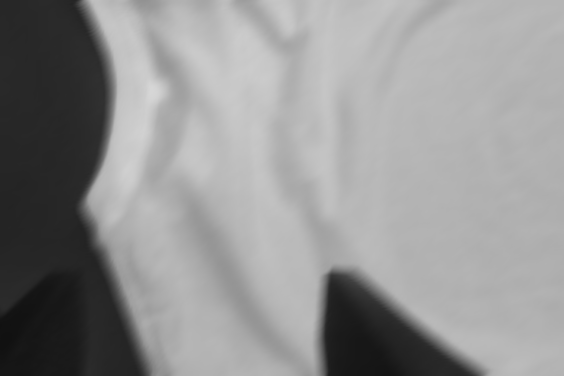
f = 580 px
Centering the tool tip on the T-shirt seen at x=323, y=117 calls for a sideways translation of 0.073 metres right.
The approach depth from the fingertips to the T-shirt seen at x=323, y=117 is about 0.229 metres.
